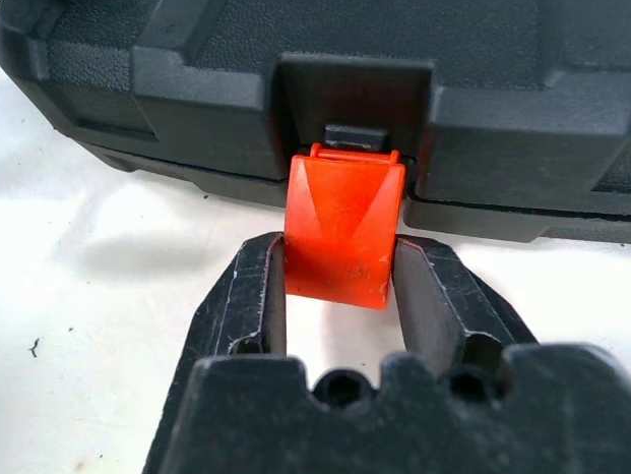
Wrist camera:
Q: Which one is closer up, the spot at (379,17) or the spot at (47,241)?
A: The spot at (379,17) is nearer the lens.
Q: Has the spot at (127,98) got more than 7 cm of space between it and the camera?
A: Yes.
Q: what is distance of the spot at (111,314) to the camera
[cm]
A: About 14.0 cm from the camera.
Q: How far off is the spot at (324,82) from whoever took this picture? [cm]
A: Depth: 9.4 cm.
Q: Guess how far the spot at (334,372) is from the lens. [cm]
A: I'd say 6.4 cm.
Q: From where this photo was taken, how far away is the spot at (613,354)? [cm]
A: 11.0 cm or so.
